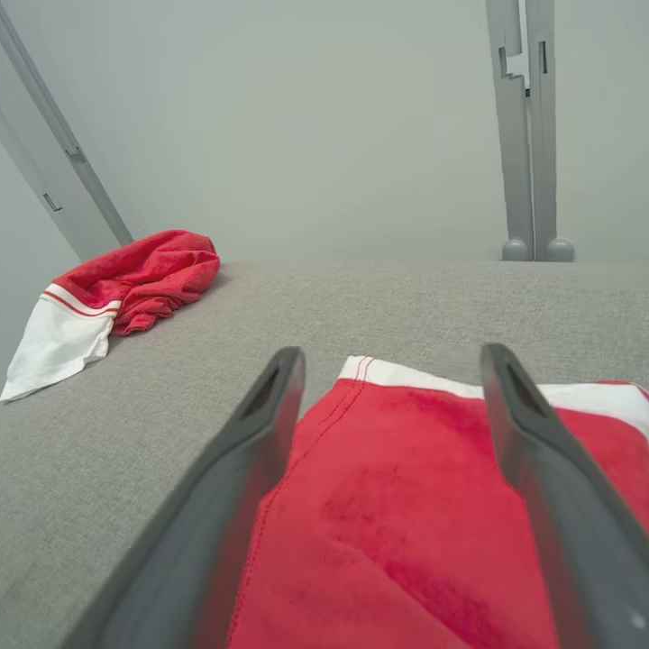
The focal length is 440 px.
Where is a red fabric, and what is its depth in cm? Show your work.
Location: (153, 273)
Edges: (91, 307), (214, 252)
Size in pixels = sqrt((214 - 91)**2 + (307 - 252)**2) = 135 px
Actual size ~ 13.9 cm
Depth = focal length * actual size / size in pixels = 440 * 13.9 / 135 = 45.3 cm
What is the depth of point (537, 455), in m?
0.078
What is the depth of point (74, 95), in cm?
95.4
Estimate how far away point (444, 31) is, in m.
0.568
